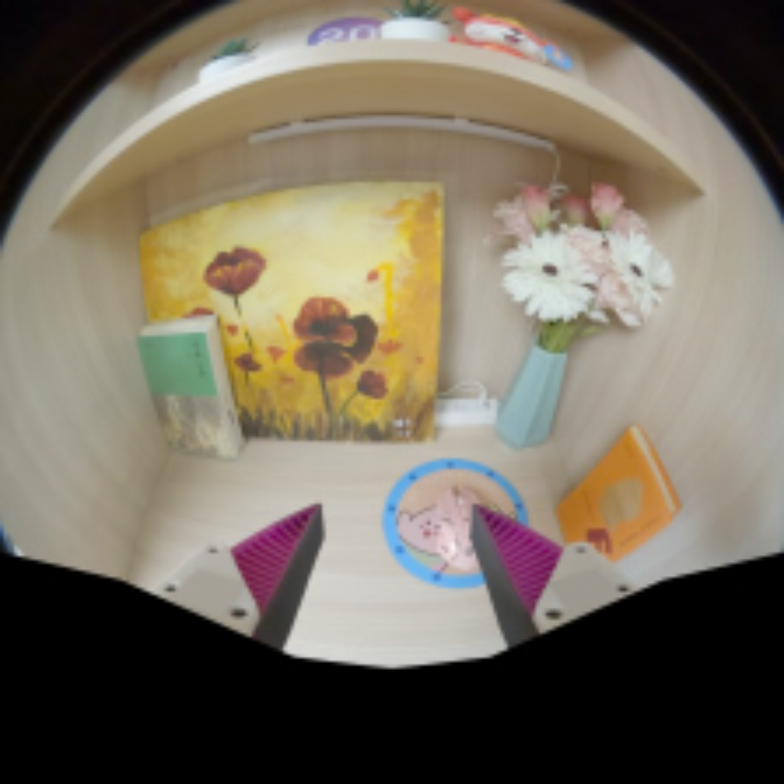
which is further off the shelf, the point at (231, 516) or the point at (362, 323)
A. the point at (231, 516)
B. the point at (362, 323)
B
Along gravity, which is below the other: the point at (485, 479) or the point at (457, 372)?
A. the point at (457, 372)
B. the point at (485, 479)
B
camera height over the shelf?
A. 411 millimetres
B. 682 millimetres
A
